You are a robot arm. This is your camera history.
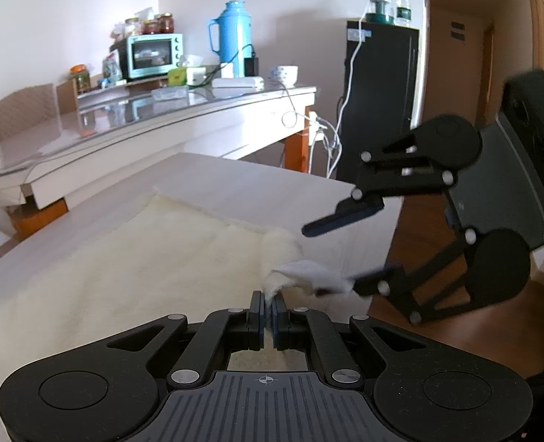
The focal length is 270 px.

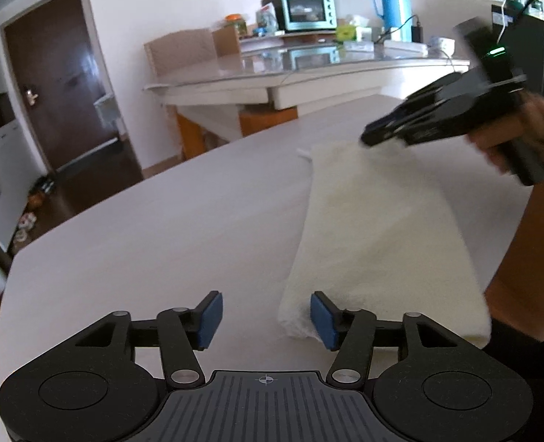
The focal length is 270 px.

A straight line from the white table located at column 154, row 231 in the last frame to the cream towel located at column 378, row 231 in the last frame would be 22.0 cm long.
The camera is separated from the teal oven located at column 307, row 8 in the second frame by 149.7 cm.
